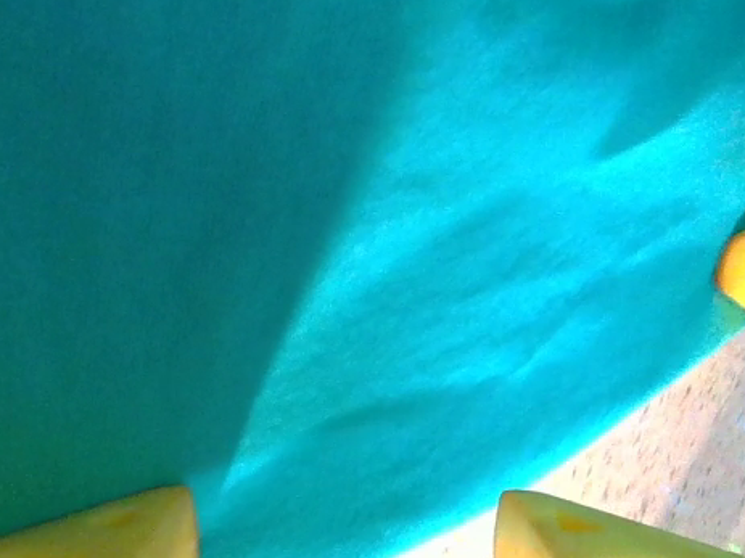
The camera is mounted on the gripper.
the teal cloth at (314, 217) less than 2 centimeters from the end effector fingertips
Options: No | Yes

No

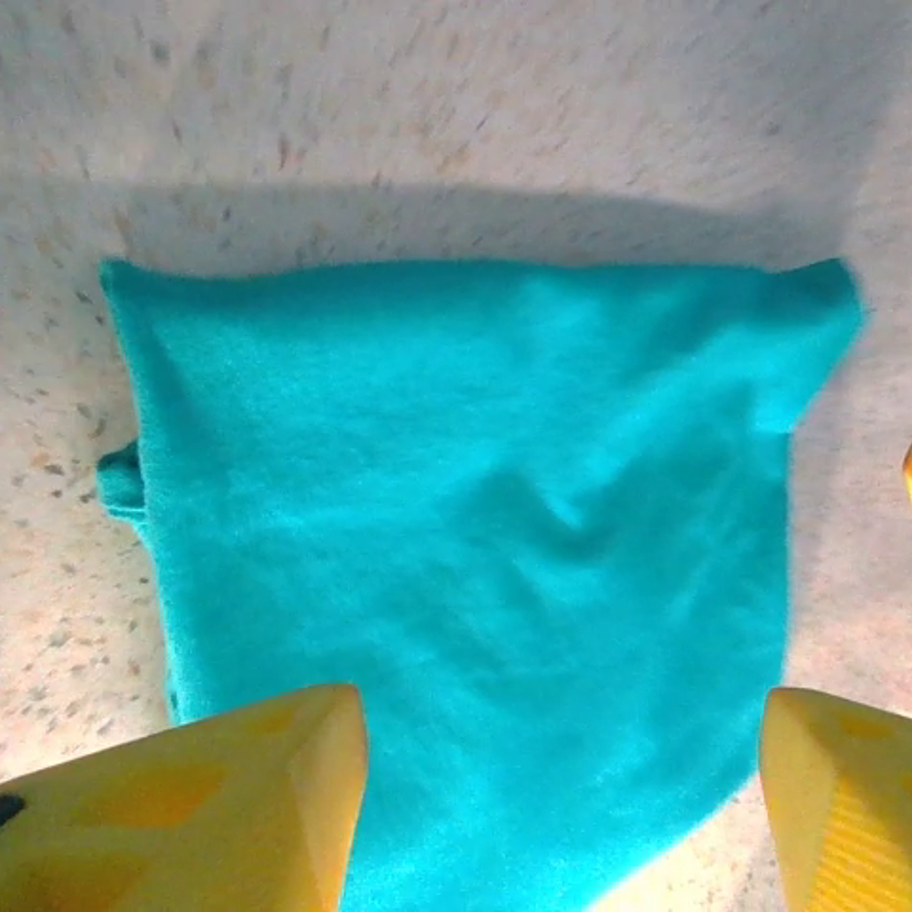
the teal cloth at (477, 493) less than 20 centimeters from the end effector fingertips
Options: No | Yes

Yes

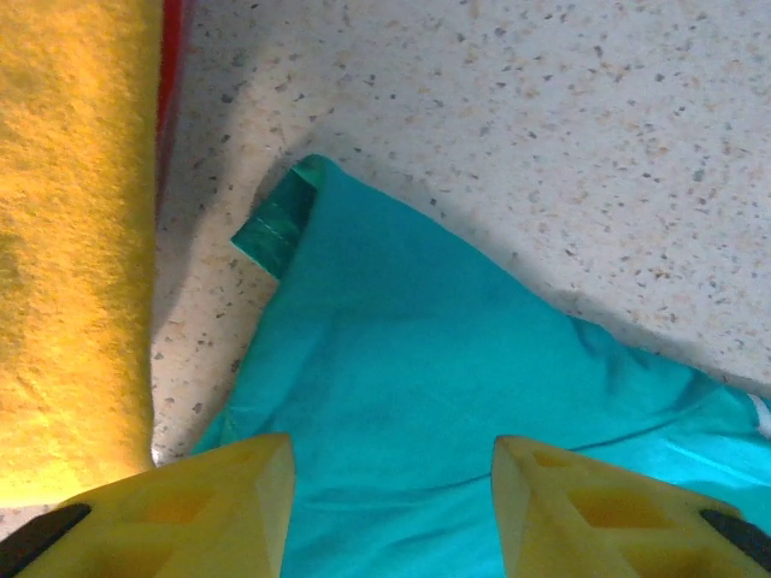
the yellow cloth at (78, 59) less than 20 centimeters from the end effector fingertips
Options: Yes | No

Yes

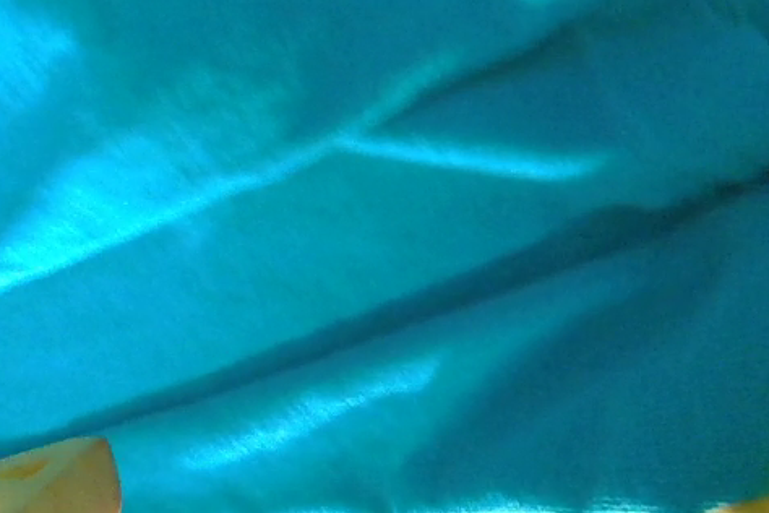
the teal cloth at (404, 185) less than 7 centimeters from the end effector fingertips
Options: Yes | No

Yes

